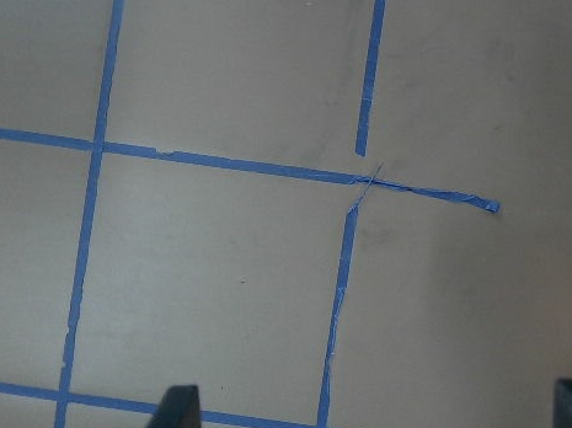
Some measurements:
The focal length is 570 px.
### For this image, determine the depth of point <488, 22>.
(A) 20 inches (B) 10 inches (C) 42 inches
(A) 20 inches

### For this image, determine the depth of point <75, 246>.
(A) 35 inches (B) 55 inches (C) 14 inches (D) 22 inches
(D) 22 inches

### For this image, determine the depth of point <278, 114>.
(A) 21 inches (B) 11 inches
(A) 21 inches

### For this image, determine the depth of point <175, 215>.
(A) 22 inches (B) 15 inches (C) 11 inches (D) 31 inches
(A) 22 inches

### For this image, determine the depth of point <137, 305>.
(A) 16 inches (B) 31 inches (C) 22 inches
(C) 22 inches

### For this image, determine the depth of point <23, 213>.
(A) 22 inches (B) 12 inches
(A) 22 inches

